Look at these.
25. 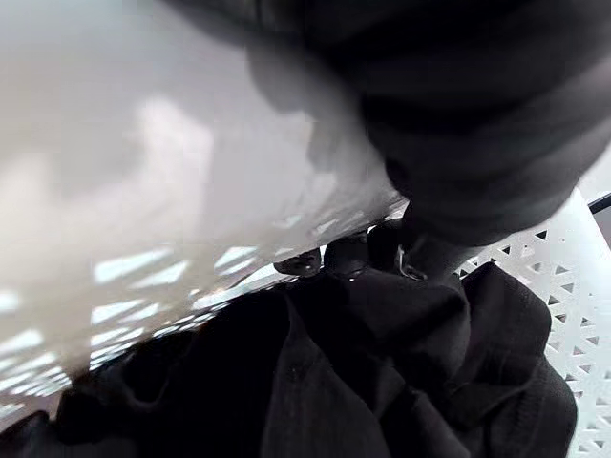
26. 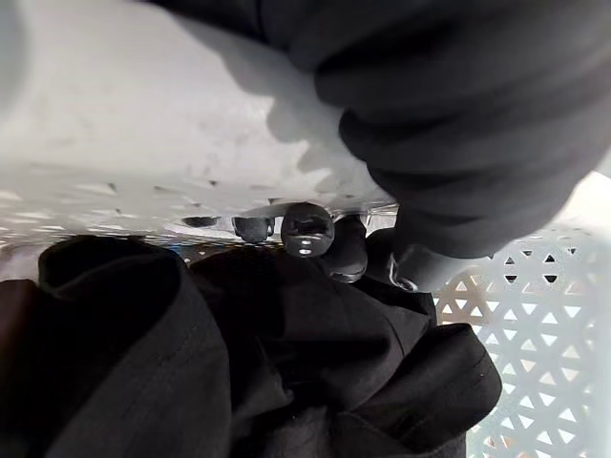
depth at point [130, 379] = 2.8 inches
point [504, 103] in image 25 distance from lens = 1.7 inches
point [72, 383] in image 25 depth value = 4.9 inches
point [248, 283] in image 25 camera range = 4.4 inches
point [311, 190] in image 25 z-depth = 2.6 inches
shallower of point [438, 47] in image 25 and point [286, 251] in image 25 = point [438, 47] in image 25
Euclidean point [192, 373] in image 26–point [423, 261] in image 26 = 3.0 inches
